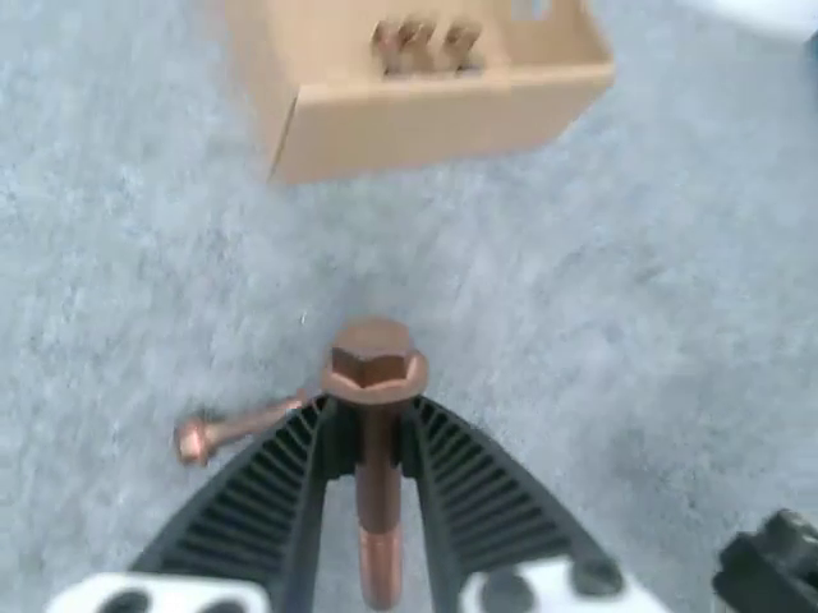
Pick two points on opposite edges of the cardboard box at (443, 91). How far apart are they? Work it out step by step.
Real size ≈ 18.9 cm
Opposite edges: (249, 91), (601, 91)
Size in pixels = 601 − 249 = 352 px
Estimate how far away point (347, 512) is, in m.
0.251
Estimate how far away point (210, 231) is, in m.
0.270
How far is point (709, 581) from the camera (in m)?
0.312
